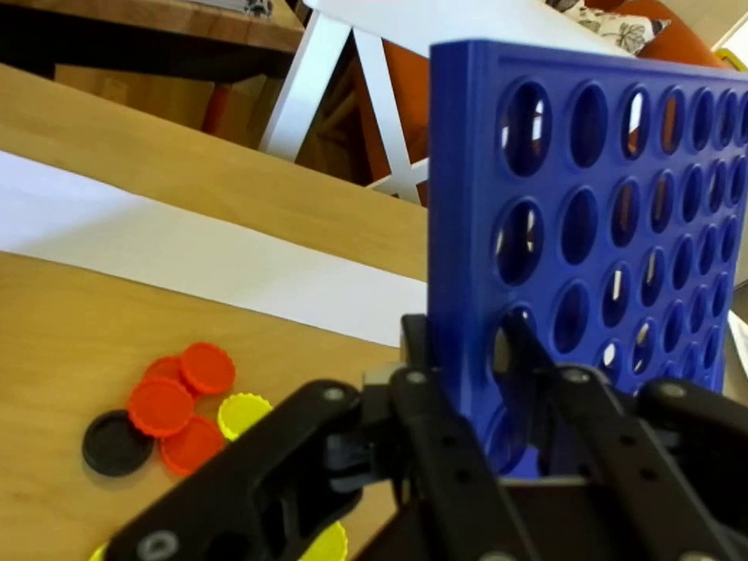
If the yellow disc at pixel (x=246, y=407) and the black disc at pixel (x=118, y=446) were packed into a tray keeping their left-to-right order from the photo, which end would the yellow disc at pixel (x=246, y=407) go in, right or left?
=> right
Hit the black disc at pixel (x=118, y=446) from its right side, as seen in the image: would it move toward the picture's middle?
=> no
Suppose the image is mirrored across its vertical midline. Is the yellow disc at pixel (x=246, y=407) then left or right of centre?
=> right
